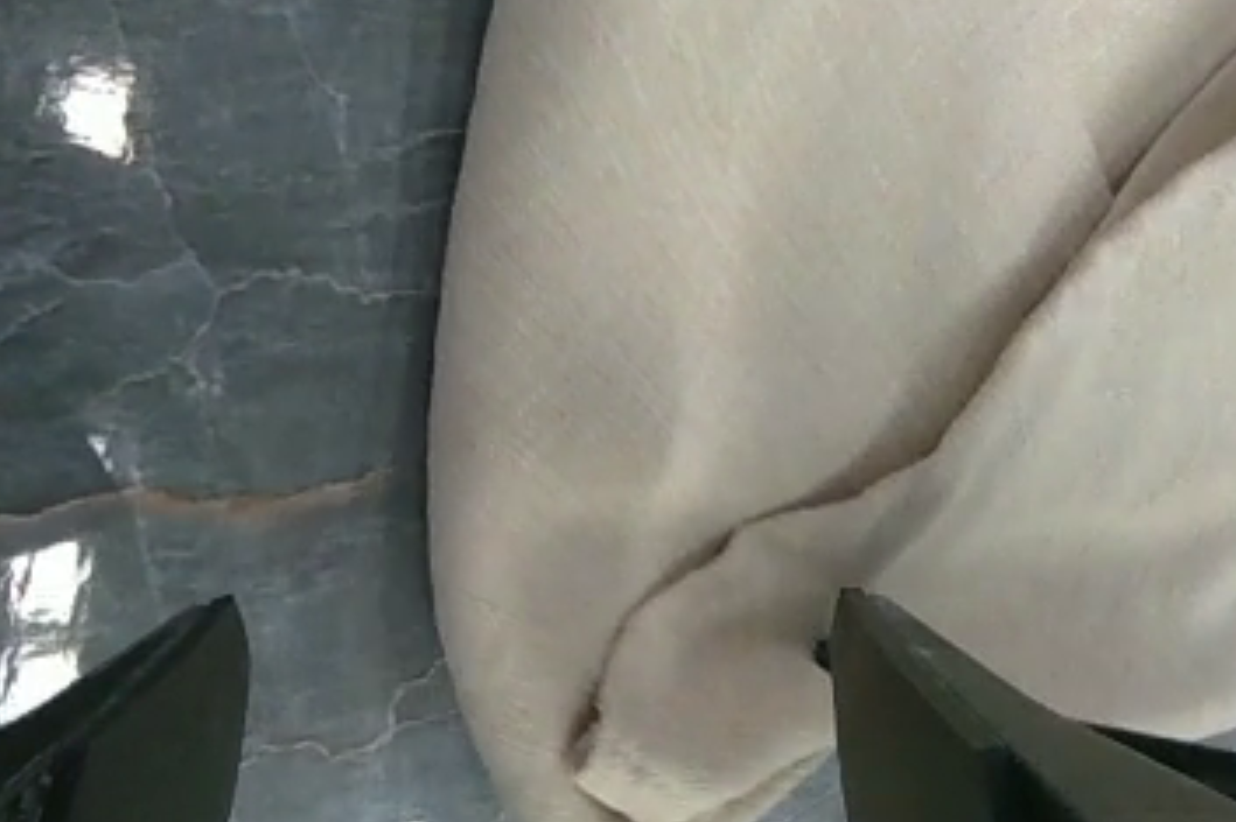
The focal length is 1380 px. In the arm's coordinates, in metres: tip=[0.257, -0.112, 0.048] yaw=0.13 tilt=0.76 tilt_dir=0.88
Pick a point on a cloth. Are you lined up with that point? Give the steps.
Cloth: pixel (1003, 1)
Where the gripper would land, going straight down: (356, 503)
Offset right in the image ≈ 0.111 m
Offset up in the image ≈ 0.059 m
Image right, in the arm's axes = (cos(yaw), sin(yaw)) = (cos(0.13), sin(0.13)) = (0.992, 0.130)
Image up, in the arm's axes = (-sin(yaw), cos(yaw)) = (-0.130, 0.992)
Move = offset right · image right + offset up · image up = 0.111 · (0.992, 0.130) + 0.059 · (-0.130, 0.992) = (0.102, 0.073) m
Goal = tip + move = (0.257, -0.112) + (0.102, 0.073) = (0.359, -0.039) m
Length of the move = √(0.102² + 0.073²) = 0.125 m
Lined up (within 0.02 m)? 0.125 ≥ 0.02, so no
